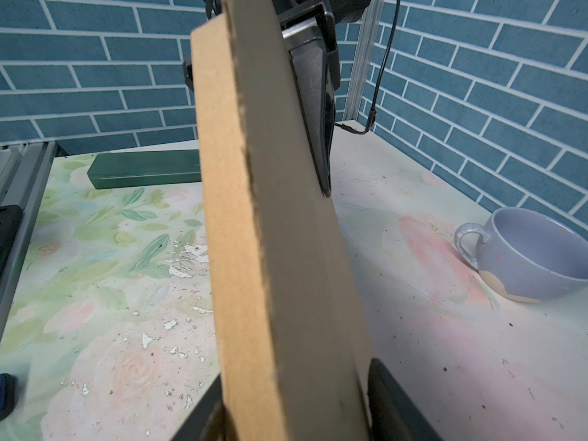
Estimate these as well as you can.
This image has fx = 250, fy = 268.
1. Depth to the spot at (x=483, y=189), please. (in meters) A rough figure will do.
I'd estimate 0.51 meters.
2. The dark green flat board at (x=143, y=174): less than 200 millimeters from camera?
no
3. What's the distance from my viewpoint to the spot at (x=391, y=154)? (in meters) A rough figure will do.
The camera is 0.61 meters from the spot at (x=391, y=154).
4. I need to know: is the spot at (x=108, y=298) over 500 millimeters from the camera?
no
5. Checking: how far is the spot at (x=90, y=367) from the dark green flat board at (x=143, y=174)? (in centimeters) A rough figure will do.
The distance is about 29 centimeters.
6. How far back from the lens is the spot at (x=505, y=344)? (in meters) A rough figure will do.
0.28 meters from the camera.
